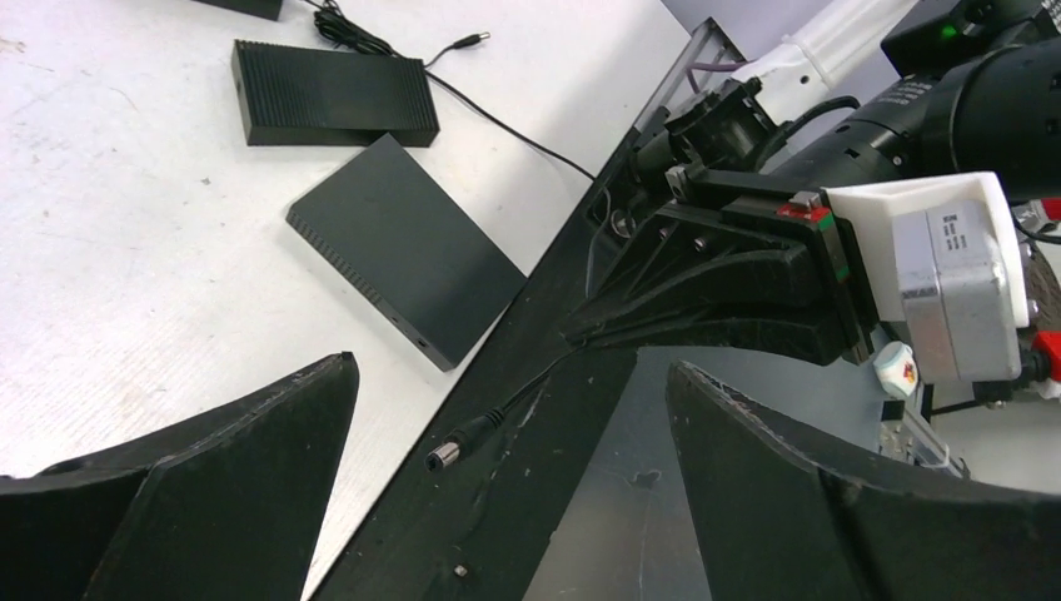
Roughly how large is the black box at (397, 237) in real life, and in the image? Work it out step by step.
True size ~ 15.5 cm
Edge pixels: (334, 174), (487, 327)
Size in the image = sqrt((487 - 334)**2 + (327 - 174)**2) = 216 px
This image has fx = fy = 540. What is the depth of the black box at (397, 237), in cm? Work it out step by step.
Depth = focal length * true size / size in the image = 540 * 15.5 / 216 = 38.8 cm
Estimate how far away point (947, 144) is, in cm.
20.4
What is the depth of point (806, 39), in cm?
42.7
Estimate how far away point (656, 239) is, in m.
0.27
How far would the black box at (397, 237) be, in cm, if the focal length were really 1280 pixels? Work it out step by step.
Depth = focal length * true size / size in the image = 1280 * 15.5 / 216 = 91.9 cm
